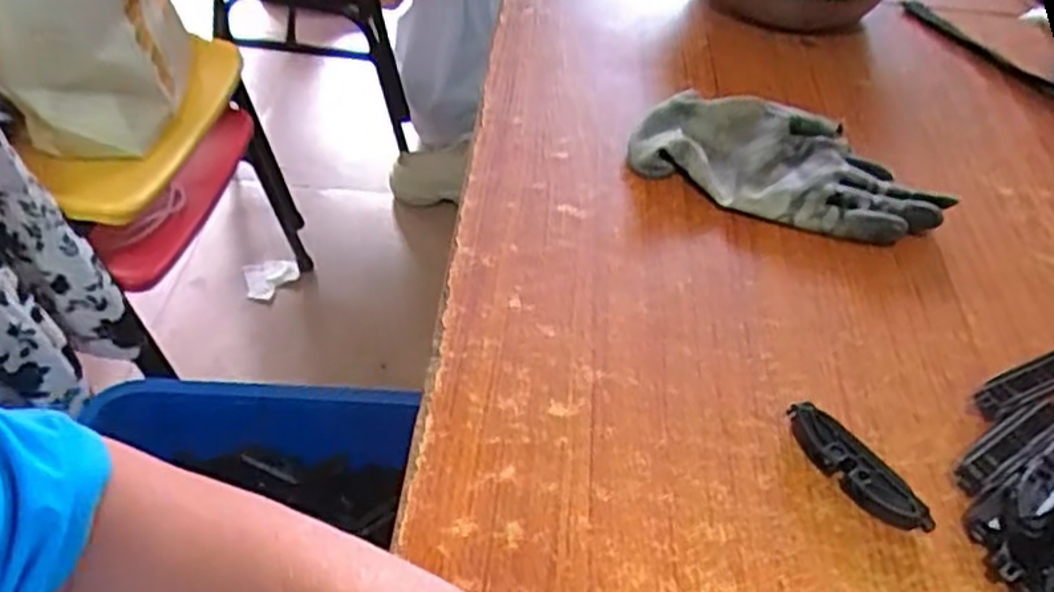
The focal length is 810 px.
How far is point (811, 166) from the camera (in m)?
0.544
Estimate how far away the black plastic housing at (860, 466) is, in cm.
40.0
